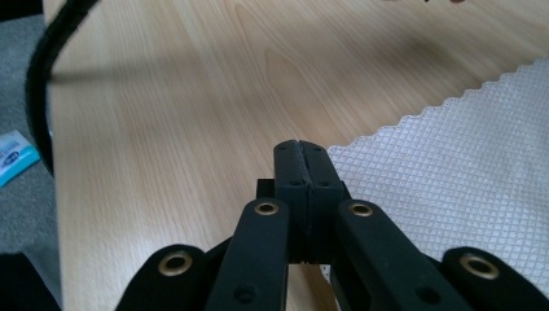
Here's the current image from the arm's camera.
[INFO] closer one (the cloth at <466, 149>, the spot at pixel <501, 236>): the spot at pixel <501, 236>
